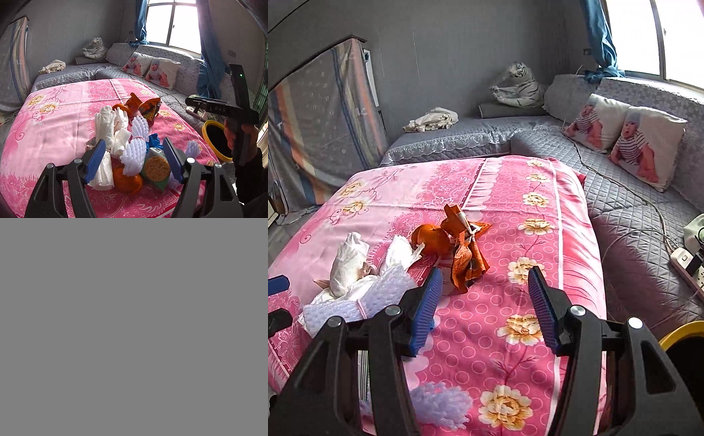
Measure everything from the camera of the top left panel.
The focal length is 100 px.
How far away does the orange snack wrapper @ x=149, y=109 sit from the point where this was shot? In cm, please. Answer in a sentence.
The camera sees the orange snack wrapper @ x=149, y=109 at a depth of 31.8 cm.
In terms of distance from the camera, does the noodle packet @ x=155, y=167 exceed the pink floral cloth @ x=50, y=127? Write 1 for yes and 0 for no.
0
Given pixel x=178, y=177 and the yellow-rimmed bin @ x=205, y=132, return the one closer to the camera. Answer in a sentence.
When pixel x=178, y=177 and the yellow-rimmed bin @ x=205, y=132 are compared by distance to the camera, the closer is pixel x=178, y=177.
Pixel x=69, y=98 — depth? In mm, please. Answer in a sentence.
The camera is separated from pixel x=69, y=98 by 382 mm.
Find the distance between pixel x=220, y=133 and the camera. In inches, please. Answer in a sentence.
The estimated depth of pixel x=220, y=133 from the camera is 17.5 in.
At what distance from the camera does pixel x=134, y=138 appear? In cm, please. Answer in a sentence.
From where the picture was taken, pixel x=134, y=138 is about 19.7 cm away.
